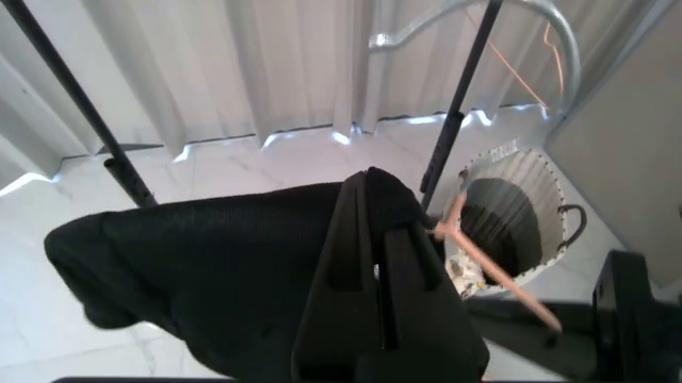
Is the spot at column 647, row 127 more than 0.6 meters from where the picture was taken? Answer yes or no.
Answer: yes
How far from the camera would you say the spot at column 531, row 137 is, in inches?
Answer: roughly 70.8 inches
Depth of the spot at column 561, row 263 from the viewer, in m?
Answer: roughly 1.367 meters
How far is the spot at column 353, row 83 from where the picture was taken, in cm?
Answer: roughly 153.9 centimeters
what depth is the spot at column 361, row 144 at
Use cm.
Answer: roughly 172.0 centimeters
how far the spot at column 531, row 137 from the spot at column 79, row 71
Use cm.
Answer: roughly 204.5 centimeters
